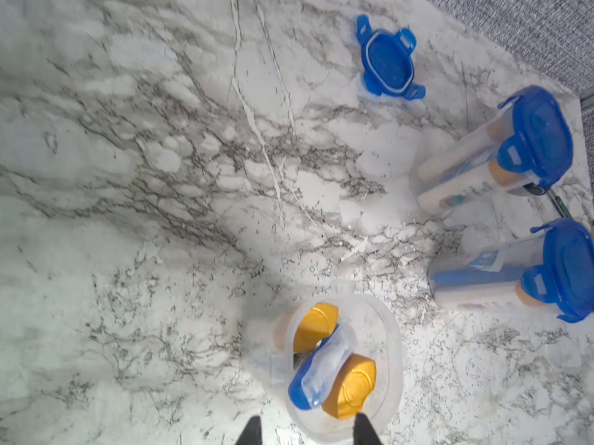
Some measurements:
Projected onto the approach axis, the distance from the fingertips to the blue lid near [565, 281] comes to 157 millimetres.
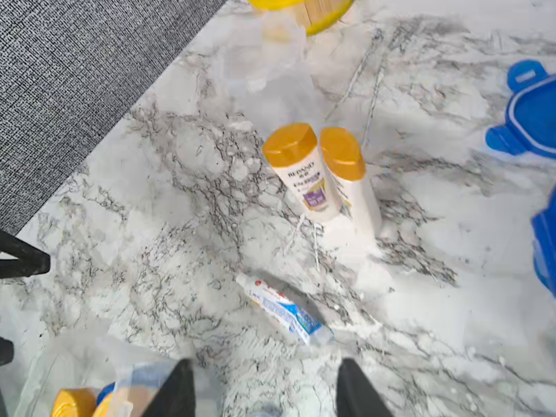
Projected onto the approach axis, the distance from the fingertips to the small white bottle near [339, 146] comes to 171 millimetres.
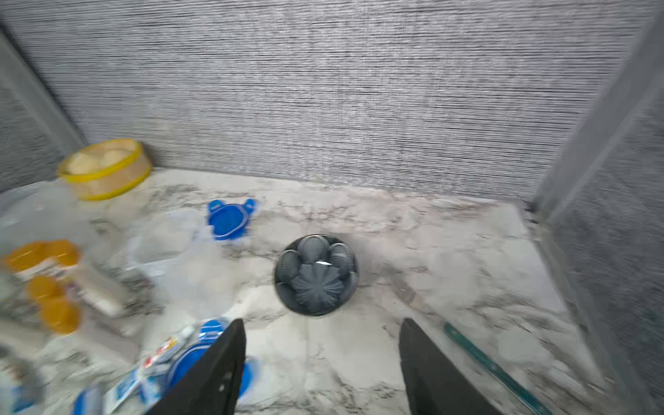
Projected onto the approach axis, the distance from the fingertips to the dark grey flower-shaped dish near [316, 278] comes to 207 millimetres.
